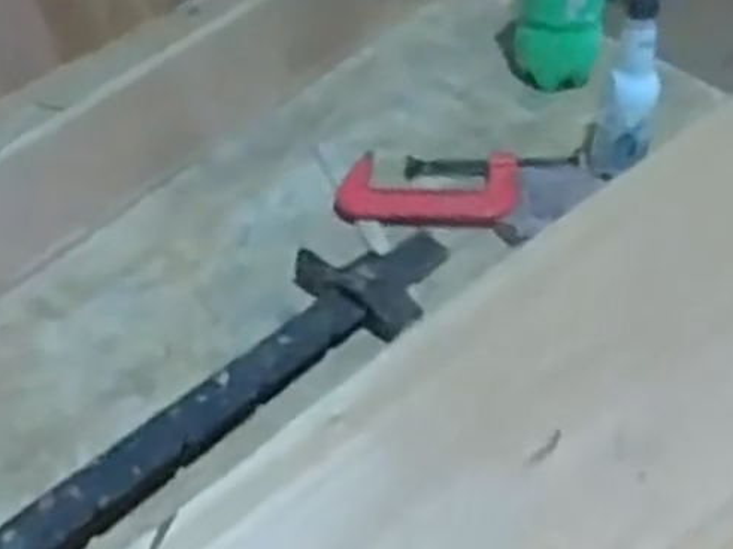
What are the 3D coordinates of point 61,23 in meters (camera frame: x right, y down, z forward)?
(-0.520, -0.433, 2.136)

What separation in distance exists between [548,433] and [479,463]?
0.178ft

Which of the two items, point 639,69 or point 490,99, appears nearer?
point 639,69

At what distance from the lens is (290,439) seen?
883 mm

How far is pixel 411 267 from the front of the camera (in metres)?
1.06

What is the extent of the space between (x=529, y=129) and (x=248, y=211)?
0.967 ft

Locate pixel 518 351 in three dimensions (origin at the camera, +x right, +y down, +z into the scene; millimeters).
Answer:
(116, 58, 894)

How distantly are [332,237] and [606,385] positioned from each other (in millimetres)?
324

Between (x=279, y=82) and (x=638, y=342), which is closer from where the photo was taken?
(x=638, y=342)

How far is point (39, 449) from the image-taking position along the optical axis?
0.96 meters

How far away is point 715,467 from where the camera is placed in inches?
32.32

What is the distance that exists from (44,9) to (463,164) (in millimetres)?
1189

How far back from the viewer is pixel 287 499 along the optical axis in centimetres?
84.5

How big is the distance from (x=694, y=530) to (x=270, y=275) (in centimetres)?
45.8

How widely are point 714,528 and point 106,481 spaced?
17.12 inches

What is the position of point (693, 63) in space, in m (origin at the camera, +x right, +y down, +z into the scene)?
(0.708, -0.457, 2.537)

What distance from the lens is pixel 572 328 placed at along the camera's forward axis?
0.89m

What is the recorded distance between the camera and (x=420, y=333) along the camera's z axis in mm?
931

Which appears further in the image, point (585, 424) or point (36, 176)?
point (36, 176)

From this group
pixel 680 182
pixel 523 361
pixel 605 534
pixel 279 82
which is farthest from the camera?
pixel 279 82

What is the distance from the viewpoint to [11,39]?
2.06 metres

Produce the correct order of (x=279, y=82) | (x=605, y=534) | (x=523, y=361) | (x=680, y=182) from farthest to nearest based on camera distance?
(x=279, y=82) > (x=680, y=182) > (x=523, y=361) > (x=605, y=534)

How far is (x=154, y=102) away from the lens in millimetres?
1149
